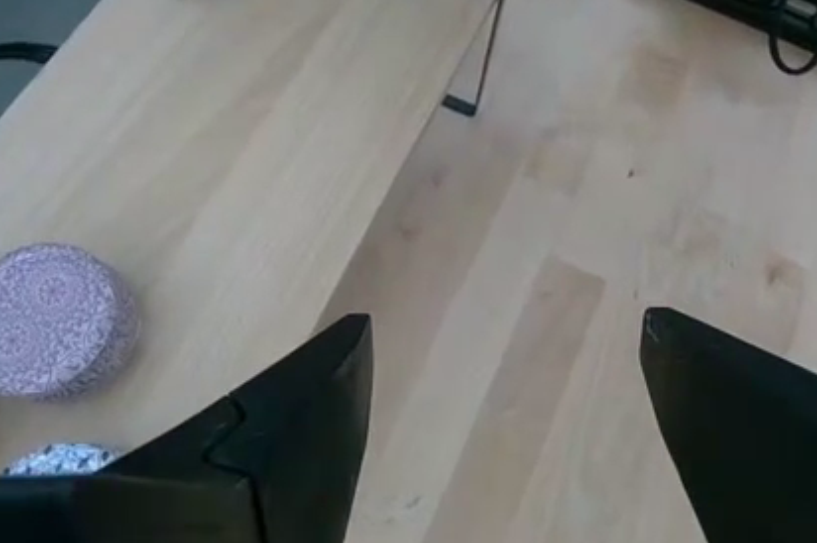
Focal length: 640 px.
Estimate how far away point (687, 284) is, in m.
0.477
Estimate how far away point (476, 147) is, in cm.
50.8
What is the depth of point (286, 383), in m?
0.078
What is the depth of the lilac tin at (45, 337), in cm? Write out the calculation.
True size ≈ 6.3 cm
Edges: (45, 242), (45, 399)
Size in pixels = 399 − 242 = 157 px
Distance = focal length × true size / size in pixels = 640 × 6.3 / 157 = 25.7 cm
